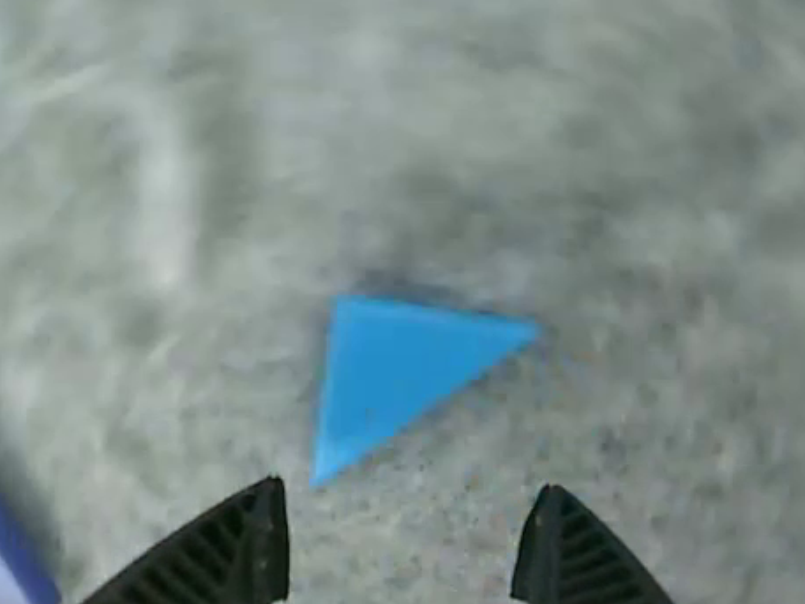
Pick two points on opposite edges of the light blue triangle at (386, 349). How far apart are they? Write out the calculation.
Physical size ~ 2.6 cm
Edge pixels: (350, 295), (428, 411)
Size in pixels = sqrt((428 - 350)**2 + (411 - 295)**2) = 140 px
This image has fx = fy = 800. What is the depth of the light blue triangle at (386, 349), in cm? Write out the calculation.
Distance = focal length * physical size / size in pixels = 800 * 2.6 / 140 = 14.9 cm
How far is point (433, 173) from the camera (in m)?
0.146
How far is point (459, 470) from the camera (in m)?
0.159
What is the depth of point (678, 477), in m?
0.158
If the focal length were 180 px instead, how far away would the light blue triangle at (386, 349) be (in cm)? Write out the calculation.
Distance = focal length * physical size / size in pixels = 180 * 2.6 / 140 = 3.3 cm
